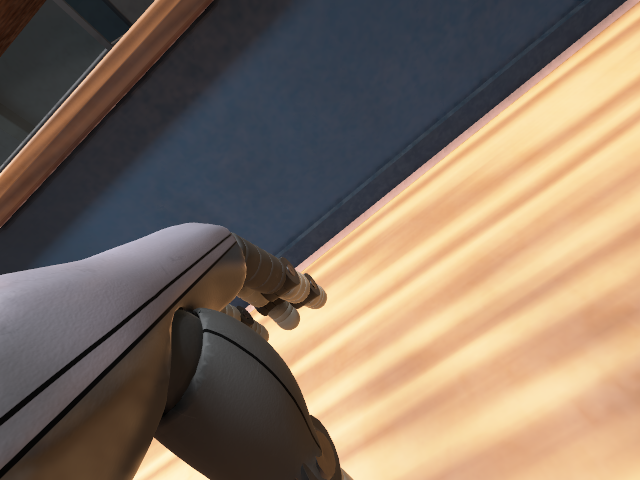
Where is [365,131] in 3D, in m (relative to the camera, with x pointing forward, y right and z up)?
(1.527, 0.199, 0.474)

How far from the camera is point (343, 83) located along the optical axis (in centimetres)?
138.4

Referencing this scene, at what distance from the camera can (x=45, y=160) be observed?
114.1 cm

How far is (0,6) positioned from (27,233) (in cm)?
78.4

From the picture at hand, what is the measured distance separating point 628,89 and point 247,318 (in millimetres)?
443

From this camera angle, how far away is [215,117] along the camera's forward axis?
4.359 feet

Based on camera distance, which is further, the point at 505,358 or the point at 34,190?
the point at 34,190

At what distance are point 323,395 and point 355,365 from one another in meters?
0.05

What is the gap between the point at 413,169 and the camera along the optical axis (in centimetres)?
167.4

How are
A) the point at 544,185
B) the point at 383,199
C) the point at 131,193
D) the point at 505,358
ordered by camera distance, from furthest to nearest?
1. the point at 383,199
2. the point at 131,193
3. the point at 544,185
4. the point at 505,358

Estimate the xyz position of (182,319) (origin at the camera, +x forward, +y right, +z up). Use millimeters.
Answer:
(75, -29, -17)

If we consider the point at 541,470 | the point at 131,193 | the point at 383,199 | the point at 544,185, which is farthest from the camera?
the point at 383,199

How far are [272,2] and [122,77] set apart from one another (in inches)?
21.44

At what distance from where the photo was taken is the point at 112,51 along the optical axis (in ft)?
3.37

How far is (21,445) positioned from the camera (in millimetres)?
40

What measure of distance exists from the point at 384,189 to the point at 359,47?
632 mm

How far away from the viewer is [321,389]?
38.4cm

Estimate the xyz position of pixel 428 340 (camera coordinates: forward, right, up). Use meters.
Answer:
(0.341, 0.106, -0.098)

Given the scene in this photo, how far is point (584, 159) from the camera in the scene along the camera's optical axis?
348mm

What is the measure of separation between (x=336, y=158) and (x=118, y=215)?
3.124 feet

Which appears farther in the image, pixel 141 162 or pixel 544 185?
pixel 141 162

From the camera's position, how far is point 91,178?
133.5 cm
